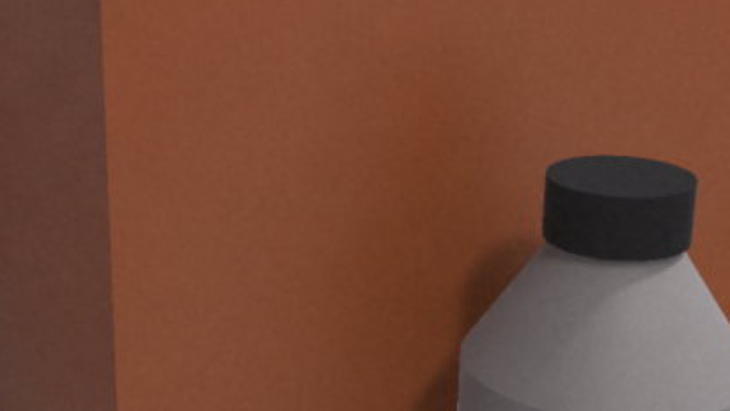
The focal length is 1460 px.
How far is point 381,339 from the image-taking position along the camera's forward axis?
0.335 metres

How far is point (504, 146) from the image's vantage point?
0.334m

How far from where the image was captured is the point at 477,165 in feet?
1.090

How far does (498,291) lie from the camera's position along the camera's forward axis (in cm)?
34.5

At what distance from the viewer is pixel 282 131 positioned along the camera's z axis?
1.015 ft
